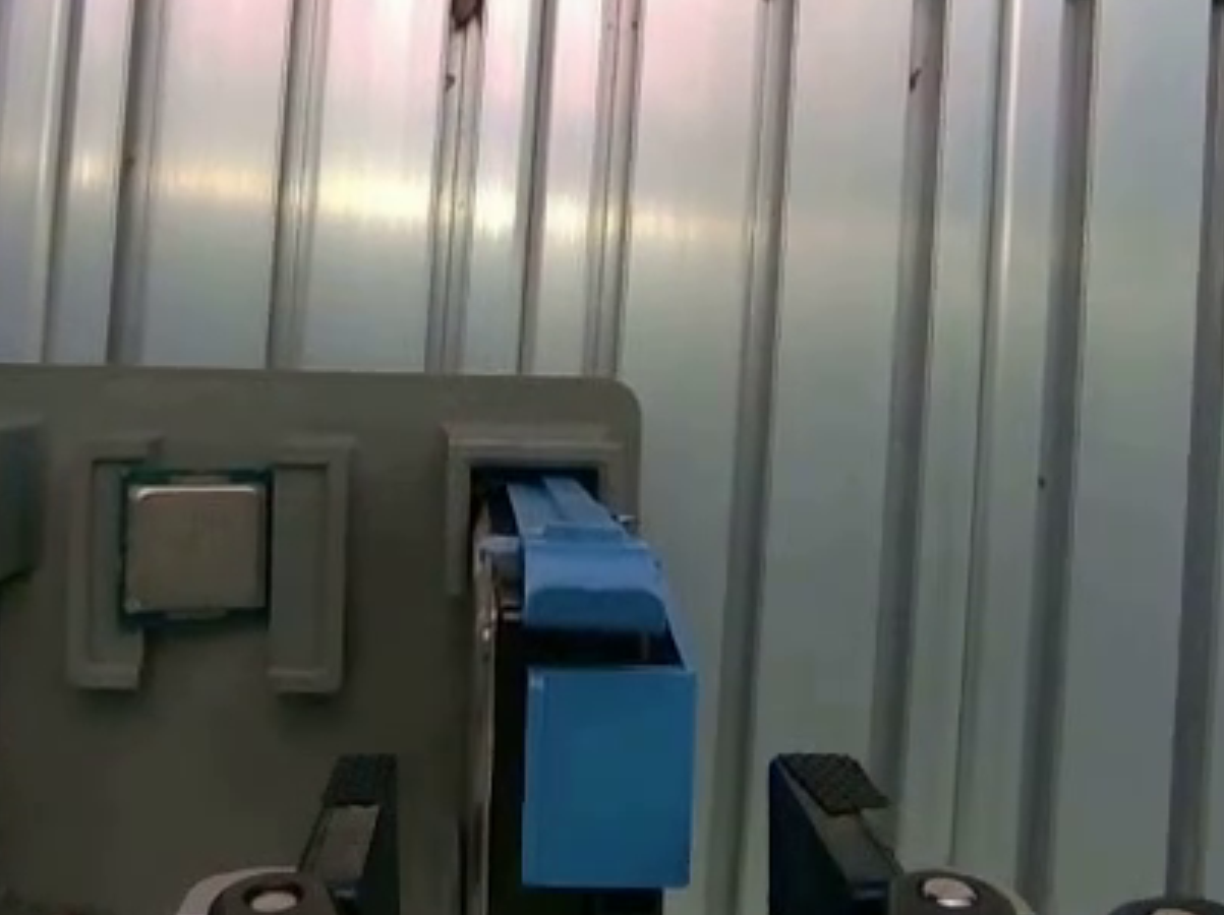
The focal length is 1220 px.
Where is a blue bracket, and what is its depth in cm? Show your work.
Position in the image: (615, 718)
Edge pixels: (531, 687), (695, 680)
Size in the image = √((695 - 531)² + (687 - 680)²) = 164 px
Real size ≈ 2.0 cm
Distance = focal length × real size / size in the image = 1220 × 2.0 / 164 = 14.9 cm
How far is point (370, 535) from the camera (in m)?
0.29
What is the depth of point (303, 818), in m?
0.29
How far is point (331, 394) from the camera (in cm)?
29.6
